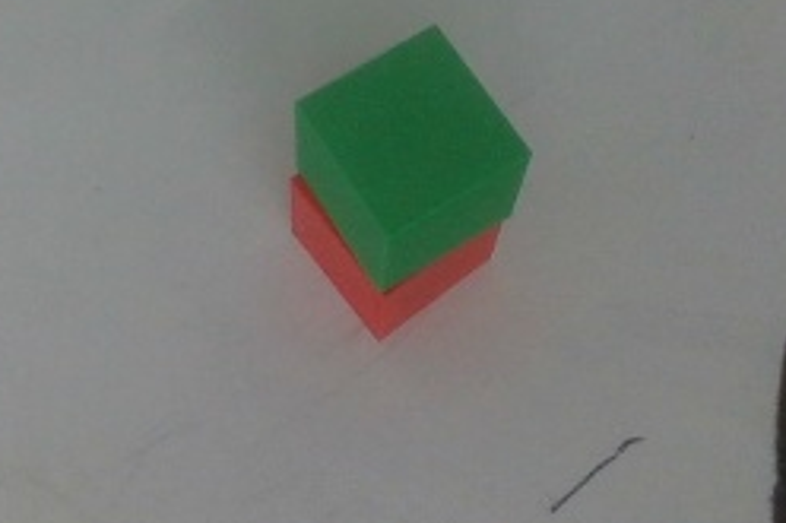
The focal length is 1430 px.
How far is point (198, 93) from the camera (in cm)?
54.0
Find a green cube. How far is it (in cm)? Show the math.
Pixel: (410, 150)
Opposite edges: (359, 71), (462, 238)
Apparent size = √((462 - 359)² + (238 - 71)²) = 196 px
Actual size ≈ 5.9 cm
Depth = focal length × actual size / apparent size = 1430 × 5.9 / 196 = 43.0 cm
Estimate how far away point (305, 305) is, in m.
0.494
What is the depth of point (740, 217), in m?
0.503
